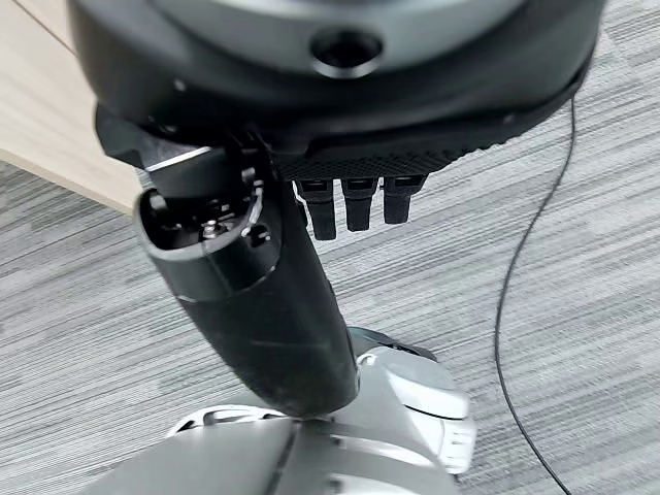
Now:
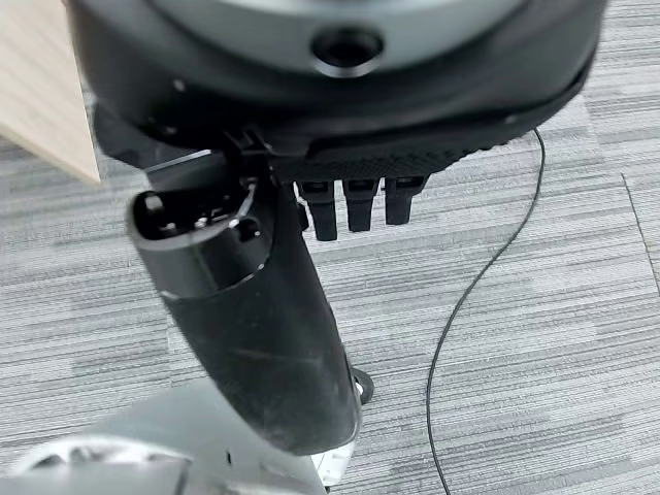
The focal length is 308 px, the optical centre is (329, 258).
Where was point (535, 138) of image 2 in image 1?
hidden
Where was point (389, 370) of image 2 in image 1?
[450, 343]
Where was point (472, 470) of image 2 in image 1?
[563, 433]
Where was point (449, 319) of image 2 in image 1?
[504, 281]
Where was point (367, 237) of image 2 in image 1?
hidden
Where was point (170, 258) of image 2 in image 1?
on the gripper
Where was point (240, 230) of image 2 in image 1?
on the gripper
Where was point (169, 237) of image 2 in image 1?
on the gripper
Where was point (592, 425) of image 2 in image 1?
out of view
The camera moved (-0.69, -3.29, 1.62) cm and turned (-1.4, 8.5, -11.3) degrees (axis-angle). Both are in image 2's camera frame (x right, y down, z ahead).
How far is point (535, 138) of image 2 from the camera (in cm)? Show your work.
Match in image 1: hidden, so can't triangulate
Depth by eye ≈ 57.4 cm
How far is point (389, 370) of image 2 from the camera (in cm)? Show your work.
Match in image 1: (450, 343)
Lens distortion: small
With the camera's turn undone = (450, 343) rotated by (1.4, -8.5, 11.3) degrees = (382, 348)
Shift in y = 348 - 370 = -22 px
Pixels from centre = 348 - 258 = 90 px
Depth = (focal length × move down - pixels from centre × move ahead) / shift = (308 × (-3.29) - 90 × 1.62) / (-22) = (-1013.32 - 145.8) / (-22) = -1159.12 / (-22) = 52.7 cm
